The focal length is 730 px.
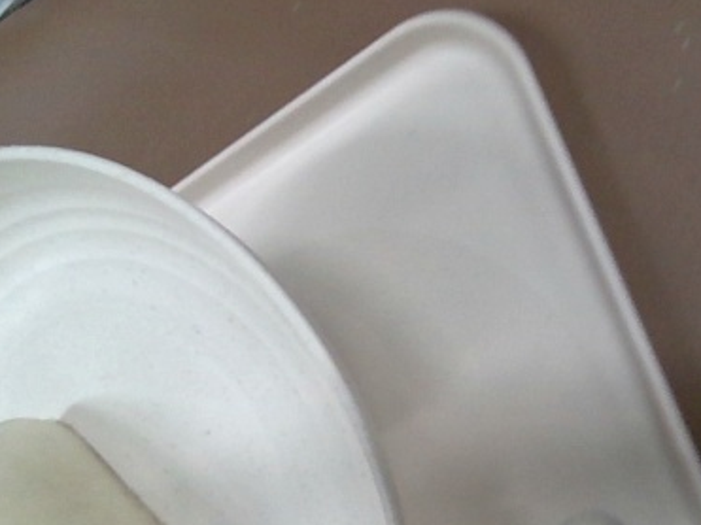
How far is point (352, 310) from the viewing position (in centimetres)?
25.5

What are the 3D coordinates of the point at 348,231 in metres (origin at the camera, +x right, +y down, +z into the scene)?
(0.000, -0.010, 0.258)

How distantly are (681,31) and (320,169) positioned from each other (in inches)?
4.99

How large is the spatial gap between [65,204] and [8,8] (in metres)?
0.245

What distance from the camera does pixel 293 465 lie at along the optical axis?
174 millimetres

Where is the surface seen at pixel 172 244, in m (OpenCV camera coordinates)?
(-0.039, -0.004, 0.172)

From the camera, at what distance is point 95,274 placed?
0.610 ft

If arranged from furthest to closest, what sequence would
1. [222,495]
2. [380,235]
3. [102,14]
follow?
1. [102,14]
2. [380,235]
3. [222,495]

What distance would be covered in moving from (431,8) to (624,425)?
148 mm

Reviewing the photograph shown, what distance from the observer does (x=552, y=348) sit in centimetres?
21.2

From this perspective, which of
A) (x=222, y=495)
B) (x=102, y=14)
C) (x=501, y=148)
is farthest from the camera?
(x=102, y=14)

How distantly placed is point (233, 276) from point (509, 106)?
10.9 cm

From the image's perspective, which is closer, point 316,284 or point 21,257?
point 21,257

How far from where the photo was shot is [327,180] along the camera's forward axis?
0.264m

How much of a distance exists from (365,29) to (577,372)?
140mm

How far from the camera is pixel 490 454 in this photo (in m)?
0.222

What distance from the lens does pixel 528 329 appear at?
0.713ft

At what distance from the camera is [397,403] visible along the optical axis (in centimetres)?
24.2

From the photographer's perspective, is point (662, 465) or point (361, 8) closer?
point (662, 465)

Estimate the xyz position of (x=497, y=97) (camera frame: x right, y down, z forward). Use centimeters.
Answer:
(4.6, -5.1, 22.7)

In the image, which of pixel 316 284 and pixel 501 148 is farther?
pixel 316 284

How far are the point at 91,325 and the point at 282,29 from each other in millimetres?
143

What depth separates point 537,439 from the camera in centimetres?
21.4
